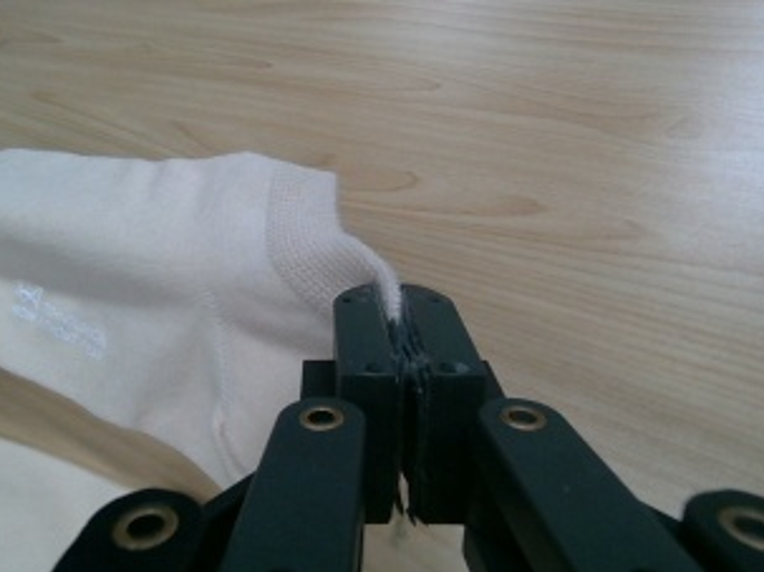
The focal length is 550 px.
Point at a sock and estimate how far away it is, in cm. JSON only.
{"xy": [134, 278], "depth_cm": 12.5}
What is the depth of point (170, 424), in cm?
14.1
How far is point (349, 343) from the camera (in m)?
0.082
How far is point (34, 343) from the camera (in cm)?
16.0
